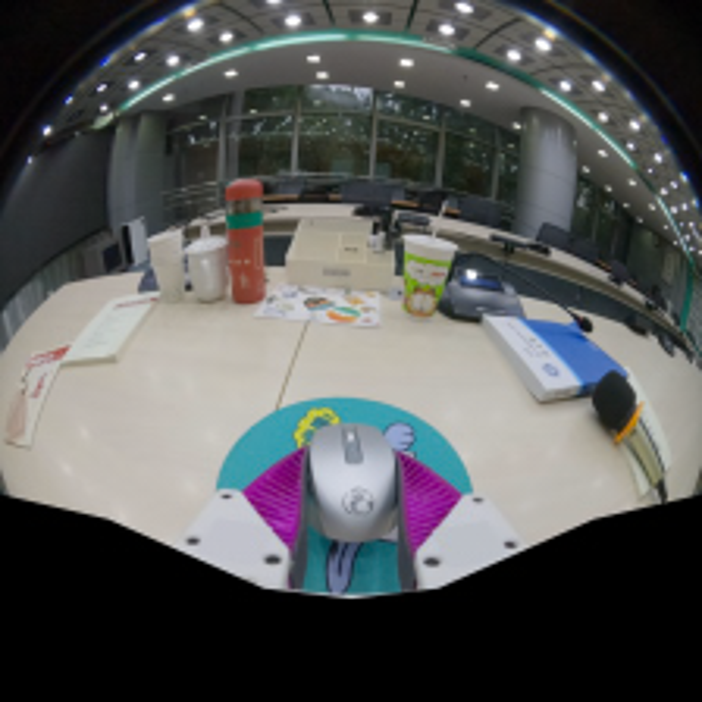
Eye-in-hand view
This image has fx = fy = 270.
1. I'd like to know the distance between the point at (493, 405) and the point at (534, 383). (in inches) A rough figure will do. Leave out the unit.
3
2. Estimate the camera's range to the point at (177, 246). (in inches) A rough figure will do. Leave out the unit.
17
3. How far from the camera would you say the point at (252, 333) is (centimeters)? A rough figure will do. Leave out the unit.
39
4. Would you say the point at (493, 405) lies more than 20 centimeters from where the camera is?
Yes
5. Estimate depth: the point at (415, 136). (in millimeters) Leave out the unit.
3843
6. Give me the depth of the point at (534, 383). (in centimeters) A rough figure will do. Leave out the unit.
31
